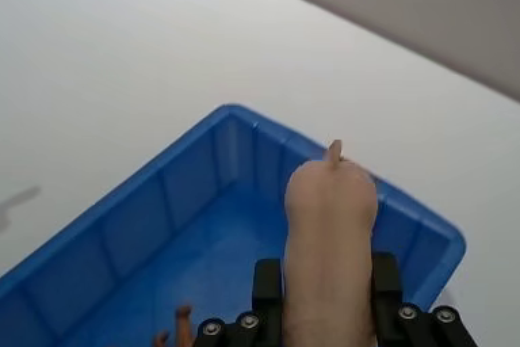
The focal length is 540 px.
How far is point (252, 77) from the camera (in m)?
0.484
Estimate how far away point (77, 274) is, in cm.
29.4
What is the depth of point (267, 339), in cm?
14.7
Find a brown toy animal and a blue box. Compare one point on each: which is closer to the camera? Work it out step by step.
Brown toy animal: pixel (331, 197), depth ≈ 16.8 cm
Blue box: pixel (180, 235), depth ≈ 36.0 cm
Comparison: 16.8 < 36.0
Closer: brown toy animal
